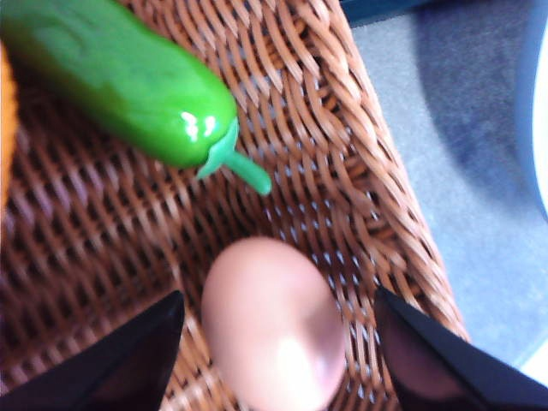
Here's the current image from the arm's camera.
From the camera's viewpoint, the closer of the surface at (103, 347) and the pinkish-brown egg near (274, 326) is the surface at (103, 347).
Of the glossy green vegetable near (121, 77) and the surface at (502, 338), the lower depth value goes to the glossy green vegetable near (121, 77).
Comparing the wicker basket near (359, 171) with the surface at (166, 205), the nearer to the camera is the wicker basket near (359, 171).
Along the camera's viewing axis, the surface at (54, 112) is 12.1 centimetres out.
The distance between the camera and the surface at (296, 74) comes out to 11.6 centimetres.
